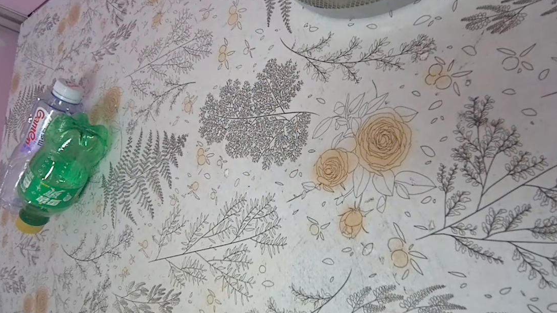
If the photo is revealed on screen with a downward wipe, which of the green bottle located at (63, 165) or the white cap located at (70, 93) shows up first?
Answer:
the white cap
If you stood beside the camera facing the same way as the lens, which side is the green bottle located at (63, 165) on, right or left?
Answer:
left
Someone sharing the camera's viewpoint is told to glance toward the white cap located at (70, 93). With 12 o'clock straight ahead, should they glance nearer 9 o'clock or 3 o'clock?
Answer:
9 o'clock
